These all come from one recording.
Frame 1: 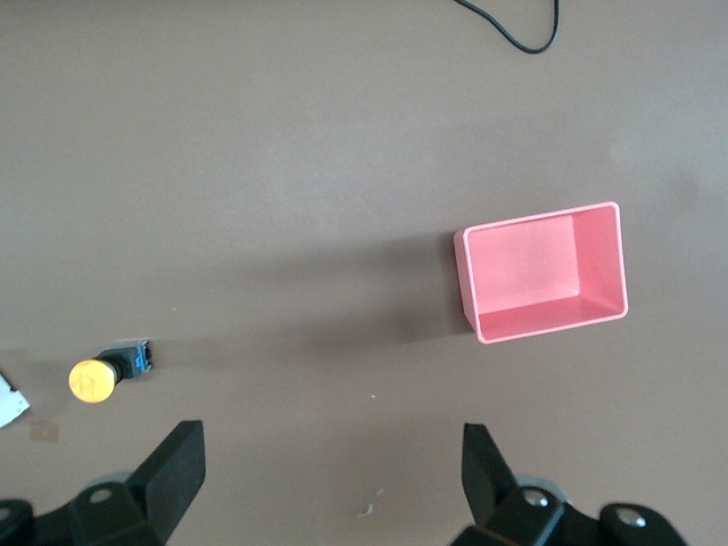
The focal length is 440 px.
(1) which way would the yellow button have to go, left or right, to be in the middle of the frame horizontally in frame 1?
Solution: right
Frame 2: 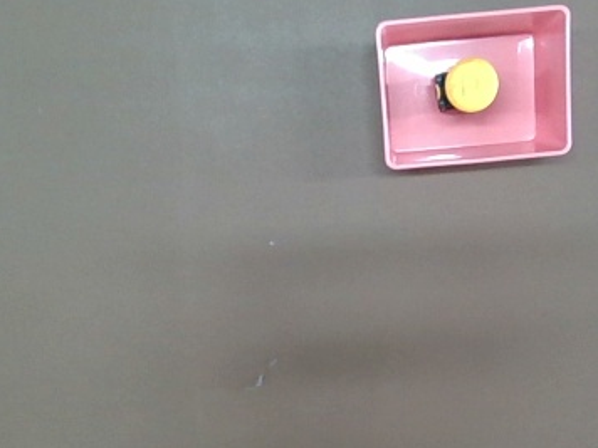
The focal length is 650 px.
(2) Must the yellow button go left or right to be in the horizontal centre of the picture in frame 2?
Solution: left
